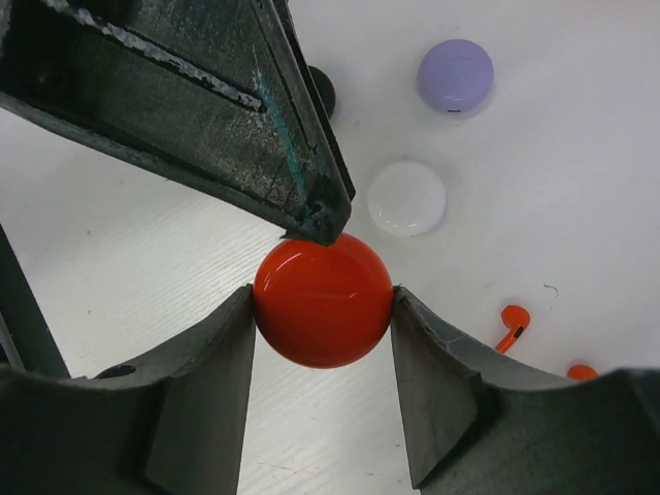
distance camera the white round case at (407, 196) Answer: about 25.0 cm
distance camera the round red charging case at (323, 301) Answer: about 13.1 cm
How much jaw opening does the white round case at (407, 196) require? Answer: about 4.9 cm
